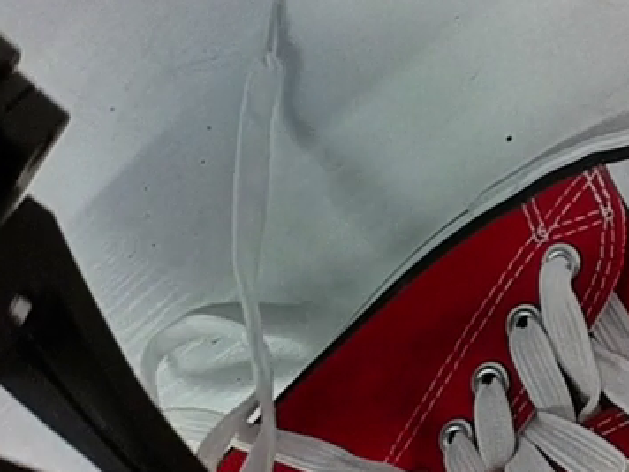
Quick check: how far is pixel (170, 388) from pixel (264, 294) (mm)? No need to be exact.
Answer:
It's about 48 millimeters.
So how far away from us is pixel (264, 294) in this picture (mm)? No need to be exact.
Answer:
I'd estimate 193 millimeters.
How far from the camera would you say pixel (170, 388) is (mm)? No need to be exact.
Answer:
Its depth is about 202 millimeters.
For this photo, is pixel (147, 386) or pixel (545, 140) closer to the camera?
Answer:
Pixel (545, 140) is the nearer one.
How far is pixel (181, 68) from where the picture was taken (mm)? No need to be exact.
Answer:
Roughly 204 millimeters.
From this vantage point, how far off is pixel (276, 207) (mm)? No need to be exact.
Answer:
193 millimeters or so.
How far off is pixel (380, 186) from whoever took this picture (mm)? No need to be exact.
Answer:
Maybe 183 millimeters.
